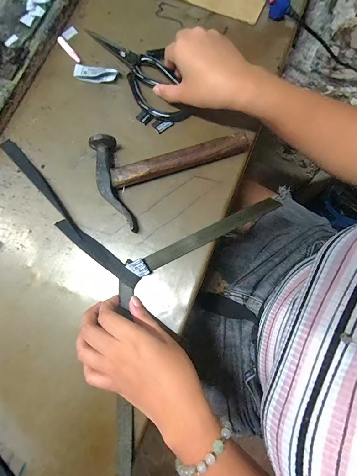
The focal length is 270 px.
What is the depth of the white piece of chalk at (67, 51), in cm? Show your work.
Edge pixels: (58, 37), (80, 63)
Physical size ≈ 4.7 cm
Size in the image = √((80 - 58)² + (63 - 37)²) = 34 px
Depth = focal length · physical size / size in the image = 270 · 4.7 / 34 = 37.3 cm
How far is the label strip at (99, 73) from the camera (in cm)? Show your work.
Edge pixels: (73, 71), (117, 77)
Physical size ≈ 5.9 cm
Size in the image = √((117 - 73)² + (77 - 71)²) = 44 px
Depth = focal length · physical size / size in the image = 270 · 5.9 / 44 = 36.2 cm
